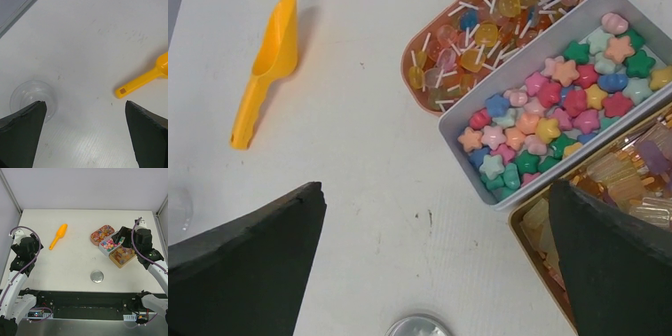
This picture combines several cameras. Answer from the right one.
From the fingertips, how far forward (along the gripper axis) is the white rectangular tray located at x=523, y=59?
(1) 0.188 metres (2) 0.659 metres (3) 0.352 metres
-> (1) 0.188 metres
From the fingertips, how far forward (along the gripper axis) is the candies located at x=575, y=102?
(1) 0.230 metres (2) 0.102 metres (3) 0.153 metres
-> (3) 0.153 metres
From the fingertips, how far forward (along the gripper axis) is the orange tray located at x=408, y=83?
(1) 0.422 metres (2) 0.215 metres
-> (2) 0.215 metres
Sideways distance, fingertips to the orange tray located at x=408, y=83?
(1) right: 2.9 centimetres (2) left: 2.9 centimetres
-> (2) left: 2.9 centimetres
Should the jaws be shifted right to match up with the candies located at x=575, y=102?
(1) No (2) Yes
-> (2) Yes
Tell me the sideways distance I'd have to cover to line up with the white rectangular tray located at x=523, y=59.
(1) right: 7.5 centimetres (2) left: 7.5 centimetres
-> (1) right: 7.5 centimetres
